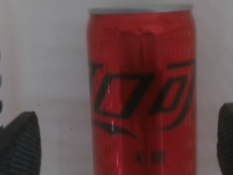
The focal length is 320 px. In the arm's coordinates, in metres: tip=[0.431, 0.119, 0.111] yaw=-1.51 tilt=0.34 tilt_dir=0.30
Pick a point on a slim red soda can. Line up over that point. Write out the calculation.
Slim red soda can: pixel (141, 93)
Spot straight below the gripper: (137, 108)
Error right in the picture ≈ 0.002 m
Error up in the picture ≈ 0.007 m
Picture right, in the arm's axes = (cos(yaw), sin(yaw)) = (cos(-1.51), sin(-1.51)) = (0.061, -0.998)
Picture up, in the arm's axes = (-sin(yaw), cos(yaw)) = (0.998, 0.061)
Move = error right × picture right + error up × picture up = 0.002 × (0.061, -0.998) + 0.007 × (0.998, 0.061) = (0.007, -0.002) m
Goal = tip + move = (0.431, 0.119) + (0.007, -0.002) = (0.438, 0.117) m
Length of the move = √(0.007² + (-0.002)²) = 0.007 m
Lined up before the move (within 0.02 m)? 0.007 < 0.02, so yes
